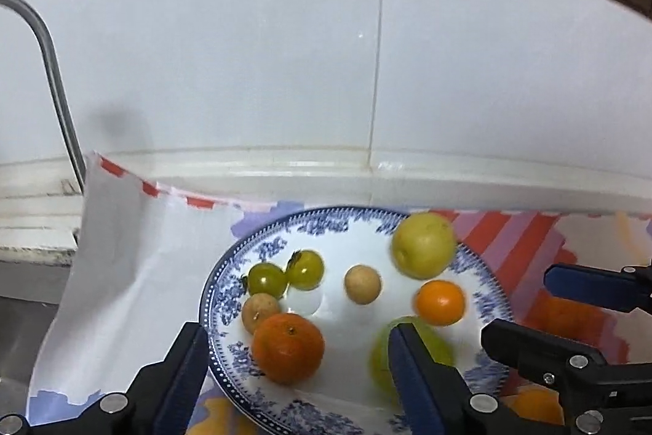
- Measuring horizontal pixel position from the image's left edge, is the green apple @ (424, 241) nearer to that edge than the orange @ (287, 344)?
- no
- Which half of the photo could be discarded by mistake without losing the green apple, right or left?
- left
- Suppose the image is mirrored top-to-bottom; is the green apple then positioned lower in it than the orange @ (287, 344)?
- yes
